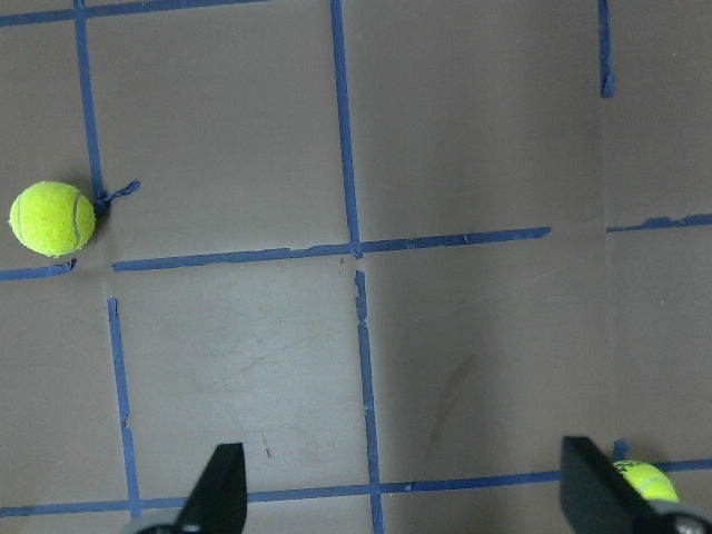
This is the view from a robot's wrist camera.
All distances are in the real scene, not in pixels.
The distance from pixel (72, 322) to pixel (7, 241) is 10 cm.
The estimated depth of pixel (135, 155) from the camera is 49 cm.
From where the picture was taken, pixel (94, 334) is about 50 cm away.
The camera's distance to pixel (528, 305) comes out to 49 cm.
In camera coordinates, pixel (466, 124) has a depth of 48 cm.
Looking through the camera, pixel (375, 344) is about 50 cm away.
